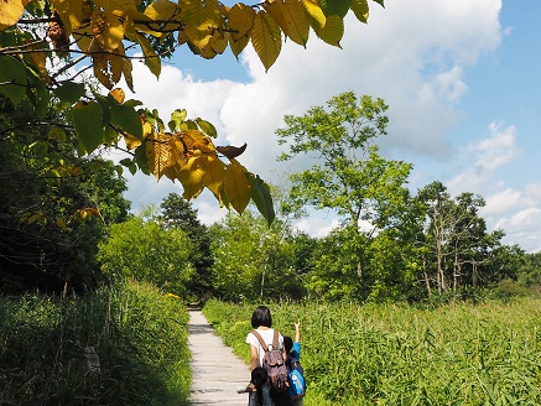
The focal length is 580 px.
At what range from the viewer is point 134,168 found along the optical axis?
270cm

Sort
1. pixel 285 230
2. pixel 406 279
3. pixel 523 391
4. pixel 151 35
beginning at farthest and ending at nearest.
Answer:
pixel 285 230 → pixel 406 279 → pixel 523 391 → pixel 151 35

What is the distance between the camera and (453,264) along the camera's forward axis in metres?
48.8

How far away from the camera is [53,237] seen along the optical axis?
1136 cm

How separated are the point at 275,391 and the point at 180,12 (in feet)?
16.8

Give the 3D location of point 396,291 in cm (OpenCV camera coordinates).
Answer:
(529, 371, 2422)

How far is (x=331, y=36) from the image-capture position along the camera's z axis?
5.17 ft

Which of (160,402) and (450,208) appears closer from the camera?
(160,402)

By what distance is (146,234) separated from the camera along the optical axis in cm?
3230

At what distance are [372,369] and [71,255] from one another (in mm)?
8776

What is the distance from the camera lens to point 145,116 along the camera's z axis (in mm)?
2280

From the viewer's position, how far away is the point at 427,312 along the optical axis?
14144mm

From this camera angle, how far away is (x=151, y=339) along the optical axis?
34.7ft

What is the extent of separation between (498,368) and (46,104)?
4782 millimetres

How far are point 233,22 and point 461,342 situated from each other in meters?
6.90

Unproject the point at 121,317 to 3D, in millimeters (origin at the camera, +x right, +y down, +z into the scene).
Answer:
(-2430, 1880, 9565)

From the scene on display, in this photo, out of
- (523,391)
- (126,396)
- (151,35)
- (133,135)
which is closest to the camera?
(133,135)

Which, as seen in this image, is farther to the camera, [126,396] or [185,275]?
[185,275]

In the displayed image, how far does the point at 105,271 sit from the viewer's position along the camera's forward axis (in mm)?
22443

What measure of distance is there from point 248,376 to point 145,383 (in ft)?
18.0

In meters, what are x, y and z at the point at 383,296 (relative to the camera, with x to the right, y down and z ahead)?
(4.66, 3.87, 23.92)

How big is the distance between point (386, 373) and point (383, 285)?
16117 mm

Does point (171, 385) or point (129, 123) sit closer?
point (129, 123)
